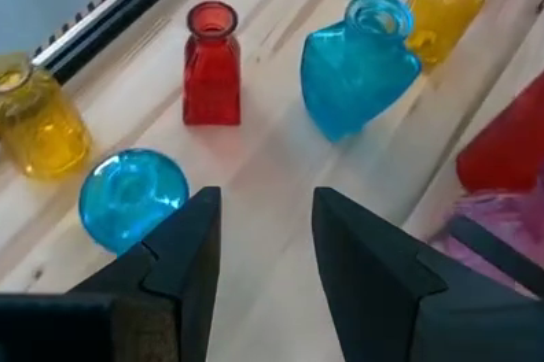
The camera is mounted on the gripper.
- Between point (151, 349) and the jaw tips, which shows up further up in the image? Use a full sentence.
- In the image, the jaw tips appear further up.
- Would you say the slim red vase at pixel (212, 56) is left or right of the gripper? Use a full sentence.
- To line up with the slim red vase at pixel (212, 56), the gripper must shift left.
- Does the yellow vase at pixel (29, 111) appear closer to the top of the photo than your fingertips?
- Yep.
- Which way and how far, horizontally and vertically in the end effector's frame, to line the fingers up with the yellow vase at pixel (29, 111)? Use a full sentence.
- In the gripper's own frame, pointing the fingers straight at the yellow vase at pixel (29, 111) calls for a shift of 151 millimetres to the left and 37 millimetres down.
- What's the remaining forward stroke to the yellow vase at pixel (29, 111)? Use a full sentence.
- Projected onto the approach axis, the distance from the fingertips to the yellow vase at pixel (29, 111) comes to 194 millimetres.
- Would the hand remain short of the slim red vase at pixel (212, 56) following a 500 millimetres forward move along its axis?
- nope
